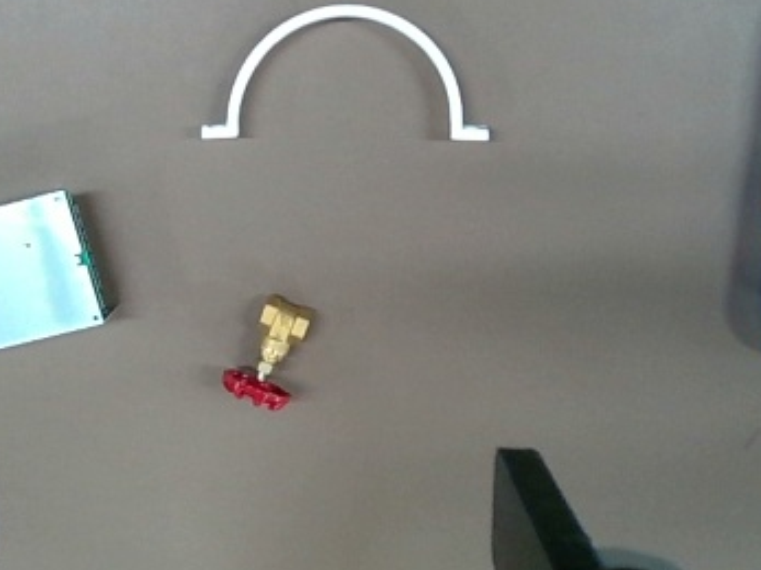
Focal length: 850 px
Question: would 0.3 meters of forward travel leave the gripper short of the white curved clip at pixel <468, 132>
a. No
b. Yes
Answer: b.

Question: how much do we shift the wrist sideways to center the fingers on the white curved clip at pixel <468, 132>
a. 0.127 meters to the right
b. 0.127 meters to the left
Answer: a.

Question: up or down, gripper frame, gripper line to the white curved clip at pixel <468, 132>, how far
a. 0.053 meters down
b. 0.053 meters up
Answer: b.

